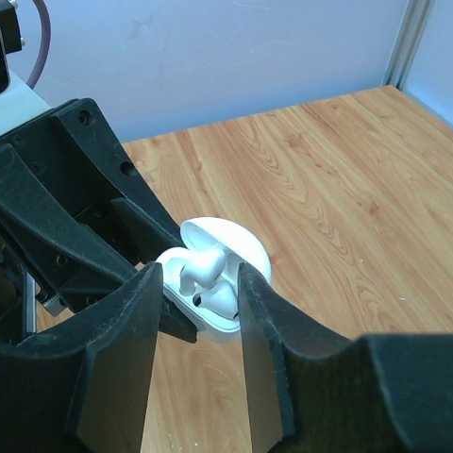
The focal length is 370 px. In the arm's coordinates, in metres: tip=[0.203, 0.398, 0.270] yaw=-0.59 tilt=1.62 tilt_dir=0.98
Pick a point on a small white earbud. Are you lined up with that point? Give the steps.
Small white earbud: pixel (202, 271)
Spot straight below the gripper: (199, 272)
Offset right in the picture ≈ 0.001 m
Offset up in the picture ≈ -0.001 m
Picture right, in the arm's axes = (cos(yaw), sin(yaw)) = (cos(-0.59), sin(-0.59)) = (0.831, -0.556)
Picture up, in the arm's axes = (-sin(yaw), cos(yaw)) = (0.556, 0.831)
Move = offset right × picture right + offset up × picture up = 0.001 × (0.831, -0.556) + (-0.001) × (0.556, 0.831) = (0.000, -0.001) m
New position = tip + move = (0.203, 0.398) + (0.000, -0.001) = (0.203, 0.397) m
Length of the move = √(0.000² + (-0.001)²) = 0.001 m
Lined up (within 0.02 m)? 0.001 < 0.02, so yes
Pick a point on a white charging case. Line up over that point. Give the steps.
White charging case: pixel (202, 233)
Spot straight below the gripper: (199, 272)
Offset right in the picture ≈ 0.000 m
Offset up in the picture ≈ 0.016 m
Picture right, in the arm's axes = (cos(yaw), sin(yaw)) = (cos(-0.59), sin(-0.59)) = (0.831, -0.556)
Picture up, in the arm's axes = (-sin(yaw), cos(yaw)) = (0.556, 0.831)
Move = offset right × picture right + offset up × picture up = 0.000 × (0.831, -0.556) + 0.016 × (0.556, 0.831) = (0.009, 0.013) m
New position = tip + move = (0.203, 0.398) + (0.009, 0.013) = (0.212, 0.411) m
Length of the move = √(0.009² + 0.013²) = 0.016 m
Lined up before moving (within 0.02 m)? 0.016 < 0.02, so yes
